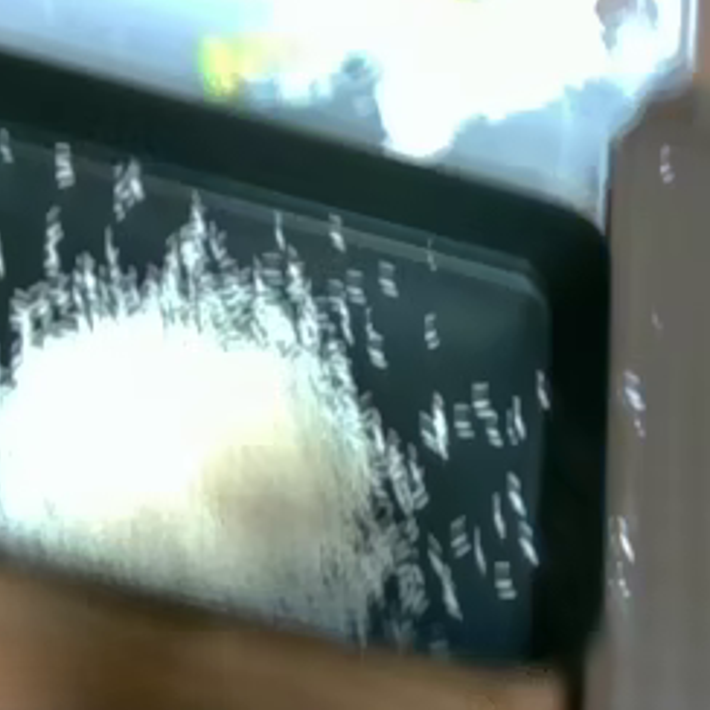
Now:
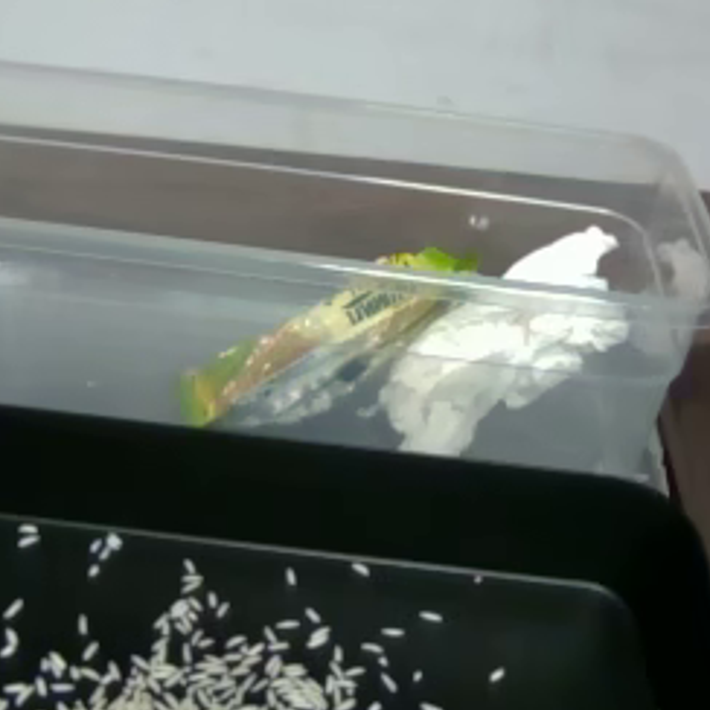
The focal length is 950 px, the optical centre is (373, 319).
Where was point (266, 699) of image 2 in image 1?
[249, 328]
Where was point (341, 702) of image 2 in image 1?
[307, 338]
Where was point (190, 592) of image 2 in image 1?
[196, 235]
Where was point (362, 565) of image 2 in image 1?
[338, 234]
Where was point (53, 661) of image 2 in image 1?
[86, 276]
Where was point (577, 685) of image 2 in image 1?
[491, 352]
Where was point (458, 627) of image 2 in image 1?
[408, 295]
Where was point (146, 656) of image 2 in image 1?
[159, 281]
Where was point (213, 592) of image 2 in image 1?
[215, 239]
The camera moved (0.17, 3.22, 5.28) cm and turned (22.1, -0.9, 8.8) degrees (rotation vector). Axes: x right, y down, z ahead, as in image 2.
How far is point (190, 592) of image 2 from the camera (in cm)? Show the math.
In image 1: (196, 235)
Lens distortion: small
Without the rotation = (196, 235) rotated by (-22.1, 0.9, -8.8) degrees = (222, 638)
Disparity in y = 638 - 592 = 46 px
Pixels from centre = 638 - 319 = 319 px
Depth = (focal length * move down - pixels from centre * move ahead) / disparity = (950 * 3.22 - 319 * 5.28) / 46 = (3059 - 1684.32) / 46 = 1374.68 / 46 = 29.9 cm
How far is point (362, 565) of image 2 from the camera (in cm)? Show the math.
In image 1: (338, 234)
Lens distortion: small
Without the rotation = (338, 234) rotated by (-22.1, 0.9, -8.8) degrees = (368, 613)
Disparity in y = 613 - 565 = 48 px
Pixels from centre = 613 - 319 = 294 px
Depth = (focal length * move down - pixels from centre * move ahead) / disparity = (950 * 3.22 - 294 * 5.28) / 48 = (3059 - 1552.32) / 48 = 1506.68 / 48 = 31.4 cm
